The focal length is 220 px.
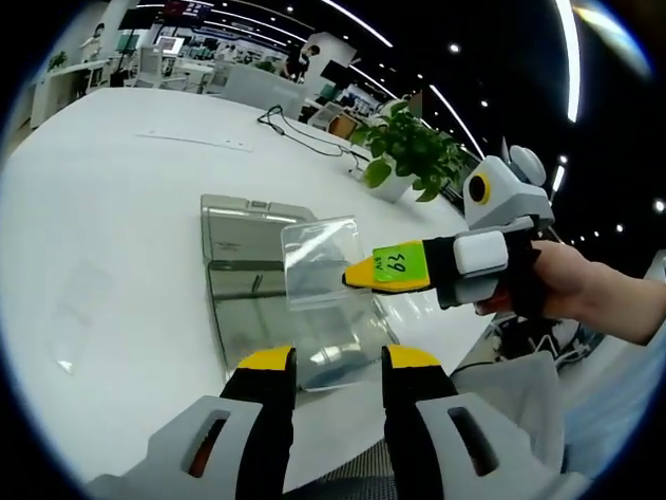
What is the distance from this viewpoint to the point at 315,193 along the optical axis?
0.46 meters

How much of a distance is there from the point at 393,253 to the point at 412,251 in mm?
11

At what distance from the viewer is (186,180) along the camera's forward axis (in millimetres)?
279

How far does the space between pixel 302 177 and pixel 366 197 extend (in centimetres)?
20.6

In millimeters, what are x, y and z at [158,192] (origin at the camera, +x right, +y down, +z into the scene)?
(-242, -78, 231)

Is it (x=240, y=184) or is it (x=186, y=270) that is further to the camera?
(x=240, y=184)

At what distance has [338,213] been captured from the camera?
450 mm

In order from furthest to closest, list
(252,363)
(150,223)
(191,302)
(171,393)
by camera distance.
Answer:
(150,223) > (191,302) > (171,393) > (252,363)

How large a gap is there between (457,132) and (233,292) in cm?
553.7

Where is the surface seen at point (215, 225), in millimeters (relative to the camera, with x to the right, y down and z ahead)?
(-129, -26, 219)

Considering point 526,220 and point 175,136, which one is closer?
point 526,220

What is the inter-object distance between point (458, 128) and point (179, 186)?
18.019 ft

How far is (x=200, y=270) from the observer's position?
0.20 m

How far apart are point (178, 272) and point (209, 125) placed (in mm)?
495

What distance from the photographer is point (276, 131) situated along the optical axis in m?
0.66

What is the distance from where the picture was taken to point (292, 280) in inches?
5.61

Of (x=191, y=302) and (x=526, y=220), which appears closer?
(x=526, y=220)

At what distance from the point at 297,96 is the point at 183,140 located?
865mm

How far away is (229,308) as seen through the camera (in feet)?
0.62

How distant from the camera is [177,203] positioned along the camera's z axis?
0.788 feet

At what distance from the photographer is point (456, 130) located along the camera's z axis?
3.99 meters

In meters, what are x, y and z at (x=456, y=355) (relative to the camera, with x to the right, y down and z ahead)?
(0.211, 0.182, 0.308)

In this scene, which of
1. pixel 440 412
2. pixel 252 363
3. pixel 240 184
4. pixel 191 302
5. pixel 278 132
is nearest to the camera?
pixel 440 412
